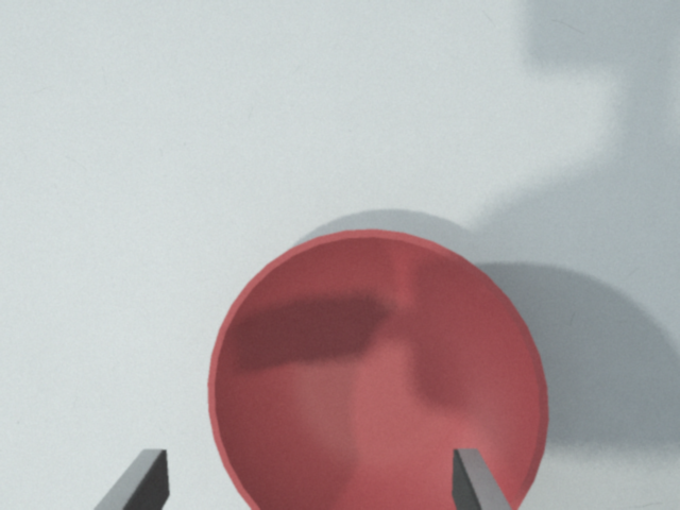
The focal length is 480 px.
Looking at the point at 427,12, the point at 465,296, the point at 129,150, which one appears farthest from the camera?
the point at 129,150

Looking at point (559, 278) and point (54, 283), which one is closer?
point (559, 278)

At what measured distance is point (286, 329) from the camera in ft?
0.669

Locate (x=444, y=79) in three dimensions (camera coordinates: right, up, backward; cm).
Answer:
(4.4, 7.4, -20.2)

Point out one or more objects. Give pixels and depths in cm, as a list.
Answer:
- bowl (373,378): 20.2 cm

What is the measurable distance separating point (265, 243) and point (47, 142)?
0.125 meters

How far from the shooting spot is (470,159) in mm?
199

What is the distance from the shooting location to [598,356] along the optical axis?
18.9 centimetres

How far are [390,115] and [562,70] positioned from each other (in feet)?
0.231

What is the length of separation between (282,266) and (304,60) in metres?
0.096

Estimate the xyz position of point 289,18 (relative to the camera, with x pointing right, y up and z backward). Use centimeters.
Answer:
(-2.3, 10.6, -21.5)

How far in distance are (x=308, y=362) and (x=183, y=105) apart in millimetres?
132

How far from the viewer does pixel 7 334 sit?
0.242 meters

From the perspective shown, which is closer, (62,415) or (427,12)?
(427,12)

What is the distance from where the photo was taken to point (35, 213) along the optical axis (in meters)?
0.240

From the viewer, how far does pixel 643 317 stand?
0.186 m

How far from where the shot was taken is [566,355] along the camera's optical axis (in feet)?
0.626

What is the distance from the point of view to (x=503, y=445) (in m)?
0.178
